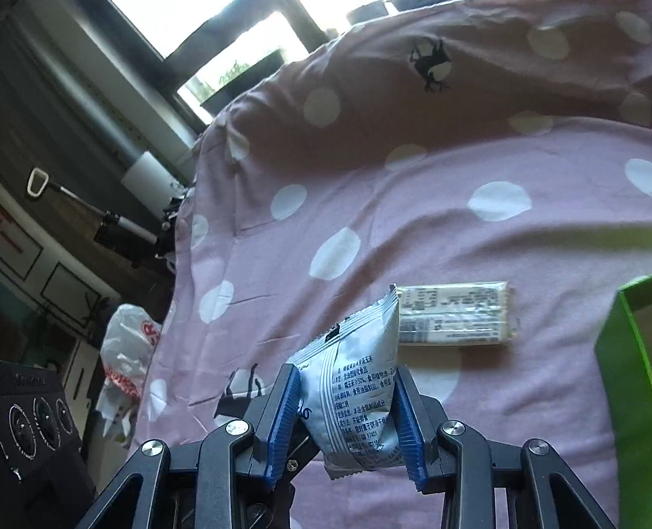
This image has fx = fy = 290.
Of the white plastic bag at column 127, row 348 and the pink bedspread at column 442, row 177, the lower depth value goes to the pink bedspread.
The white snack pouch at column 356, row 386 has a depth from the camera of 9.6 centimeters.
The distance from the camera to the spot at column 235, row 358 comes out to 32.3 centimeters.
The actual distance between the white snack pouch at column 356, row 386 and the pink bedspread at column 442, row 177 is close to 31.1 centimeters.
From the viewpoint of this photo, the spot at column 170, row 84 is 99.0 centimeters away.
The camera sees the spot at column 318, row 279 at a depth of 32.8 centimeters.
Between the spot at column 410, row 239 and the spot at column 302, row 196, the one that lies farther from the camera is the spot at column 302, row 196.
